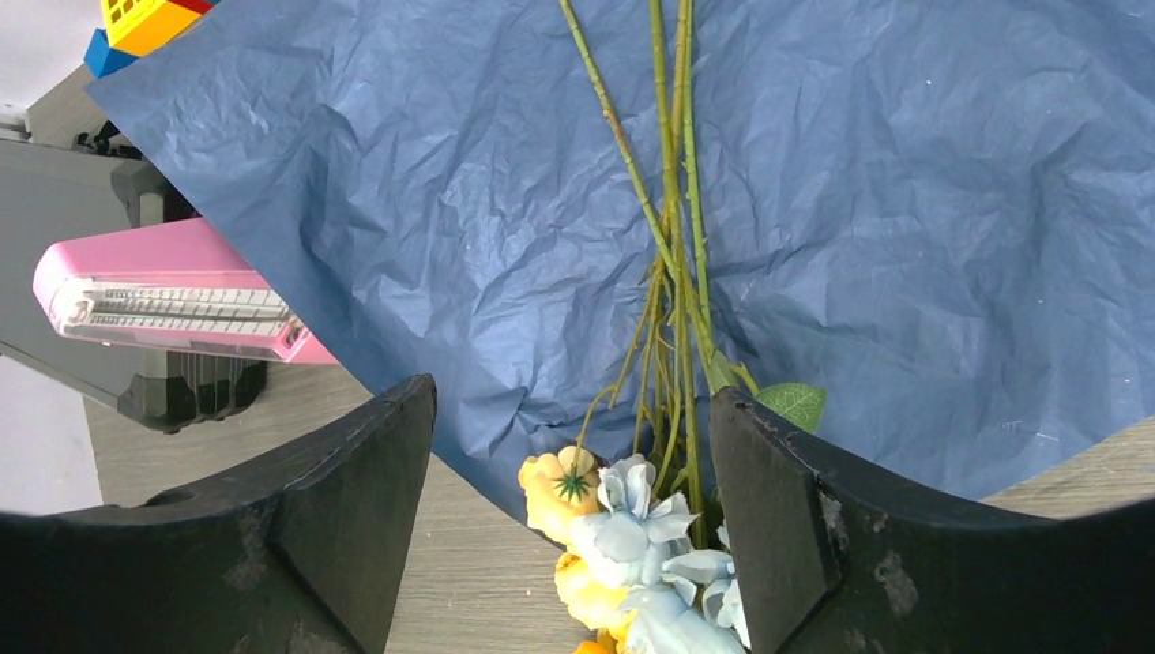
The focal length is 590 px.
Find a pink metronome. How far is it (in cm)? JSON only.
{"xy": [146, 286], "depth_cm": 32.4}
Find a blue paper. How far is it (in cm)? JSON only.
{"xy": [375, 130], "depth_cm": 40.4}
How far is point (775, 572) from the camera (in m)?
0.102
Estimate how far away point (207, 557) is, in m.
0.061
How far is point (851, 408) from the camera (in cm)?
31.0
